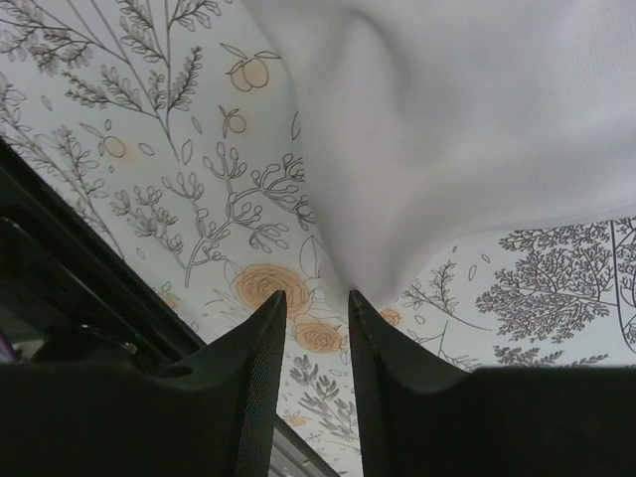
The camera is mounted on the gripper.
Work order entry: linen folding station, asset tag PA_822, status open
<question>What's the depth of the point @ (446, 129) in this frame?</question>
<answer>Approximately 0.131 m.</answer>
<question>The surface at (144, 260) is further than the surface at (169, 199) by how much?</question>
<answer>Approximately 0.028 m.</answer>
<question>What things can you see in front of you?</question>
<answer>White cloth, botanical-print surface, dark rail, black gripper fingers</answer>
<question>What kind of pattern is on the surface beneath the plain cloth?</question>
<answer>Line-drawn leaves and branches with orange flowers</answer>
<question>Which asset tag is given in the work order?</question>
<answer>PA_822</answer>
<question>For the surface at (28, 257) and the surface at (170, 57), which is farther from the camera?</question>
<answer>The surface at (28, 257).</answer>
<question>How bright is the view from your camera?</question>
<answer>Rather dim</answer>
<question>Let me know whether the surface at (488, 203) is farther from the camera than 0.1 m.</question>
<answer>Yep.</answer>
